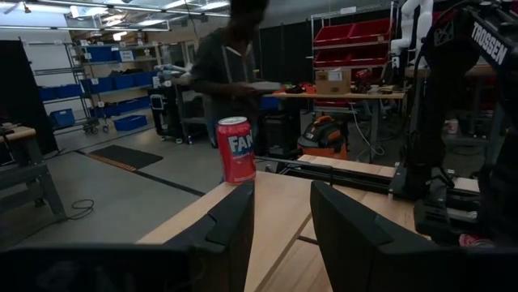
Question: Quick sanity check: is the can at column 235, row 130 closer than 0.2 m to the end effector tips? True or false?
Answer: false

